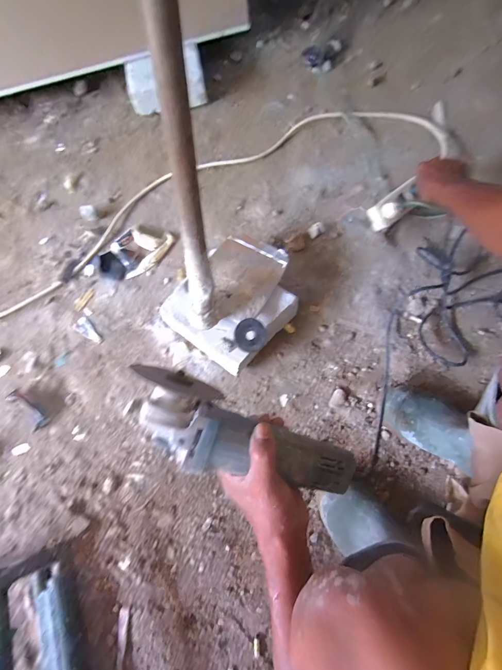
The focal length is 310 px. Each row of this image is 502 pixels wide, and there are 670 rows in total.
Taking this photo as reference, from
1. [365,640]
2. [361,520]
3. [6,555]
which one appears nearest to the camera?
[365,640]

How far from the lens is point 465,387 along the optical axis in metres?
0.605

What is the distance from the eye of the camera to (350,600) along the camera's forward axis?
20.1cm

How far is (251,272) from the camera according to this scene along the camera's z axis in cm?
64.7

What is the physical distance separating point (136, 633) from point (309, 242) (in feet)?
2.742

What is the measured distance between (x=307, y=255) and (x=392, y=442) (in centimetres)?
43.5

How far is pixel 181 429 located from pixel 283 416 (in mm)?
368

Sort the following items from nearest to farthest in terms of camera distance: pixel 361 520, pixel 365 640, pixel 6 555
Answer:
1. pixel 365 640
2. pixel 361 520
3. pixel 6 555

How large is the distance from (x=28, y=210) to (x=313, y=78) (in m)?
0.840

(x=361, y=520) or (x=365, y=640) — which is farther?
(x=361, y=520)

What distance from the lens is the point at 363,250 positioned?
713mm

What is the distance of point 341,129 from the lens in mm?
804

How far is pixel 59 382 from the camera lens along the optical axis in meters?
0.673

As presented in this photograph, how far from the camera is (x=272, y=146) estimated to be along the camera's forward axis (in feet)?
2.683

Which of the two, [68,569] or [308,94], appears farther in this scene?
[308,94]

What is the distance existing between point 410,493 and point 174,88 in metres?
0.691

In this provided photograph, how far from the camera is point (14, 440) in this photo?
25.39 inches

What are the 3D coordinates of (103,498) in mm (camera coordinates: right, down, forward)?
(-291, 323, 614)

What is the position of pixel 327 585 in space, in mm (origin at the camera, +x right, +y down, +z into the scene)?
(54, 177, 220)

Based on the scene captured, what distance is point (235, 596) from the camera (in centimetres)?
55.9

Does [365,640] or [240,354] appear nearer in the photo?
[365,640]

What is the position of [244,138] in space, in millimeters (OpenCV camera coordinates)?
(-19, -546, 864)

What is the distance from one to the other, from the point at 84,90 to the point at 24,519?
111.8cm
